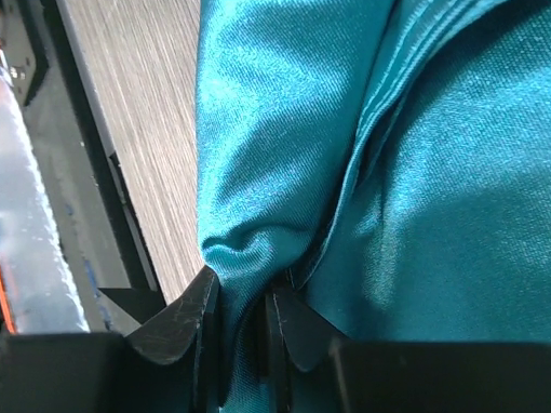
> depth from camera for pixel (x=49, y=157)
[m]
0.320 m
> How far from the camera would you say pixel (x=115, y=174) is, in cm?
27.3 cm
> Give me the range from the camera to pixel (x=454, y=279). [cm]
10.6 cm
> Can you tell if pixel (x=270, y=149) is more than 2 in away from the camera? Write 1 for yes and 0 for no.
1
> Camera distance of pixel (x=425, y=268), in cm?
11.1 cm
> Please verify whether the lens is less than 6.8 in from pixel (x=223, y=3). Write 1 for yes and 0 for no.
1
